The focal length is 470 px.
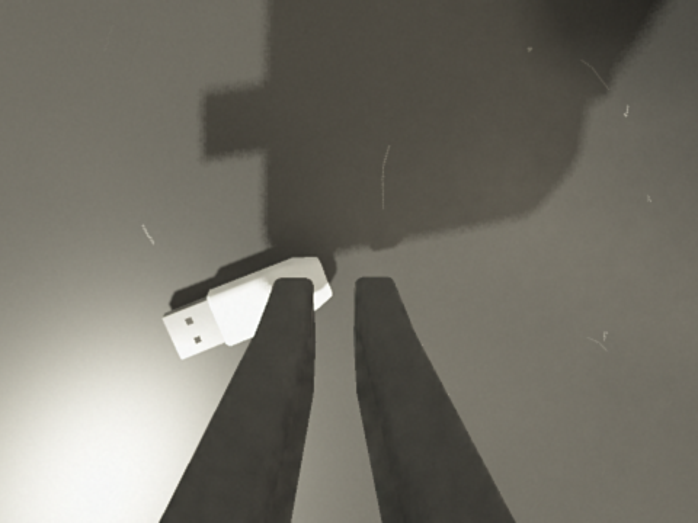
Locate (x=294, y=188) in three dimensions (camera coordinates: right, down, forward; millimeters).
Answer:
(-15, -19, 124)

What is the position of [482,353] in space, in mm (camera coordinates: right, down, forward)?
(41, 29, 146)

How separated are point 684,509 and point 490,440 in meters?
0.09

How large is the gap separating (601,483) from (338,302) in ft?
0.39

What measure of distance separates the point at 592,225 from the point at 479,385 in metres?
0.06

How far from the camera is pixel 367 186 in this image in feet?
0.42

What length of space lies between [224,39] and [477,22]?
2.67 inches

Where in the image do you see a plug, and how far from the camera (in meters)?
(237, 307), 0.116 meters

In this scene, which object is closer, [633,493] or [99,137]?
[99,137]

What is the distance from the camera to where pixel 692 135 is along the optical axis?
5.97 inches

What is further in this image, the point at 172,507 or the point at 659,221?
the point at 659,221

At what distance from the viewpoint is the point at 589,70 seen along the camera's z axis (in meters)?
0.14

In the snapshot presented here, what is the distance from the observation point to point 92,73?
4.26 inches

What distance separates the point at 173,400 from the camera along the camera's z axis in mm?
125

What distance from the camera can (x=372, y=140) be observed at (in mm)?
127

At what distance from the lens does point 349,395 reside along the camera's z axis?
0.451 feet

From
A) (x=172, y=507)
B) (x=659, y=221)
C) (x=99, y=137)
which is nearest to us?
(x=172, y=507)

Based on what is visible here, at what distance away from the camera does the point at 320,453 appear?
13.8cm
